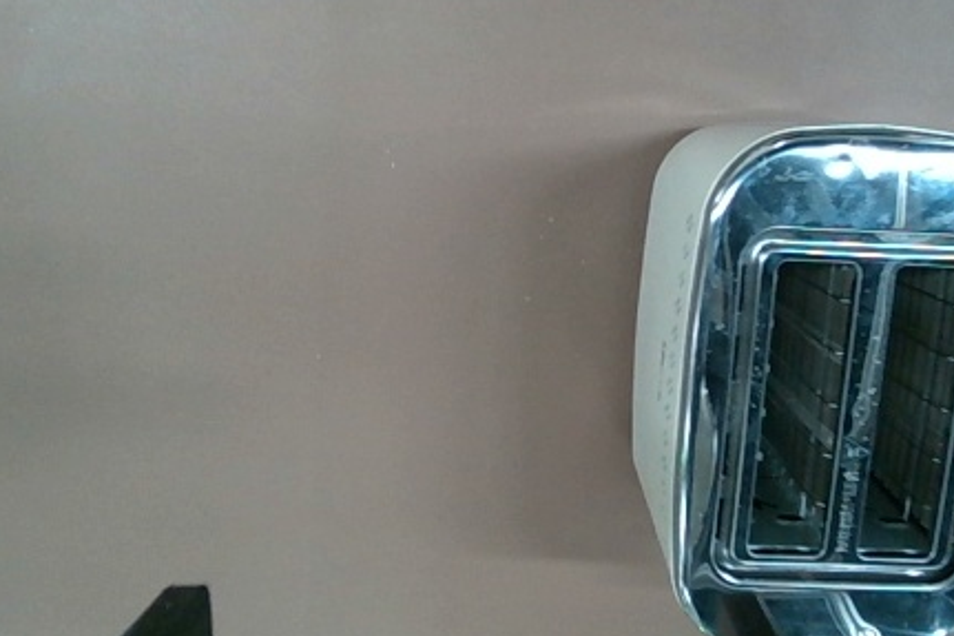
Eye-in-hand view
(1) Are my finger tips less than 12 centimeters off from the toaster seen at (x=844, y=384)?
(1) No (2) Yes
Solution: (1) No
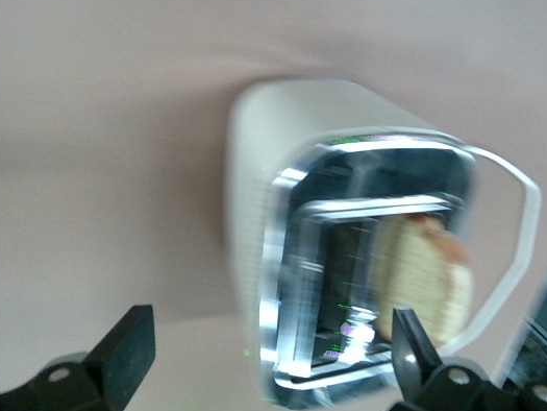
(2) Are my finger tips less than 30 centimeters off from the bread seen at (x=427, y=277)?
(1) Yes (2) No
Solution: (1) Yes
